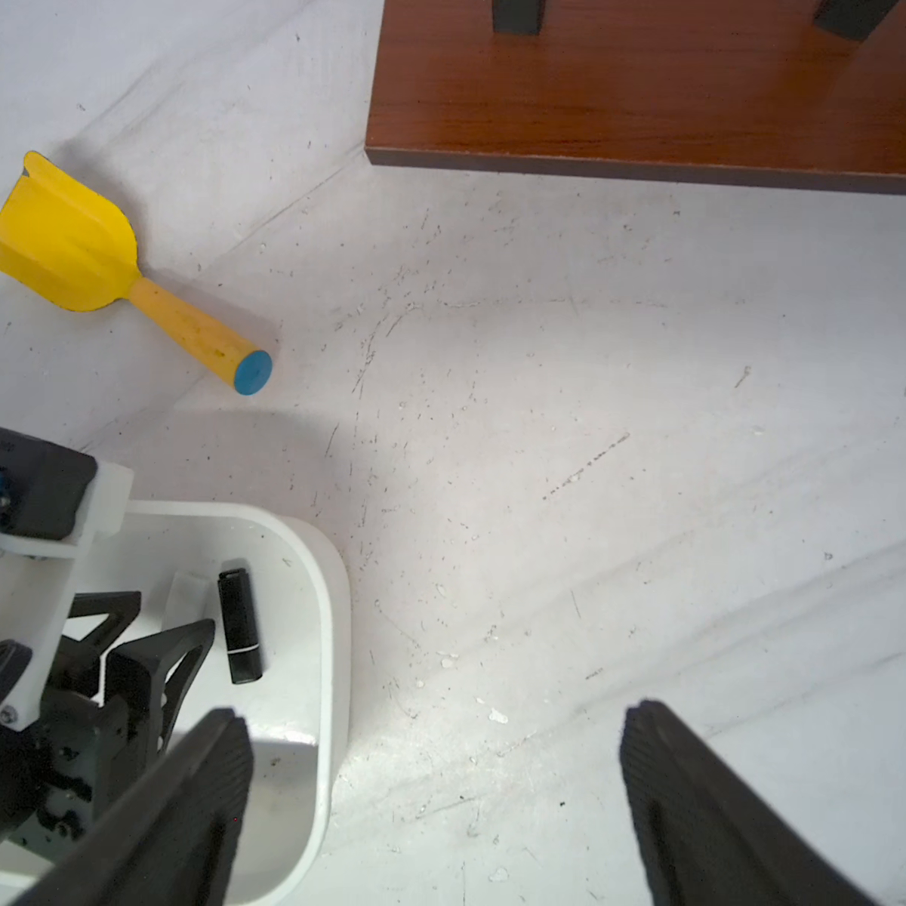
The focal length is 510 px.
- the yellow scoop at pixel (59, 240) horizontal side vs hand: left
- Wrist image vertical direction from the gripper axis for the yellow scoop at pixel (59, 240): up
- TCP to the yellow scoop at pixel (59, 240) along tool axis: 0.271 m
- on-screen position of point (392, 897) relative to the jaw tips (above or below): below
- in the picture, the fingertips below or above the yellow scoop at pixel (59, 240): below
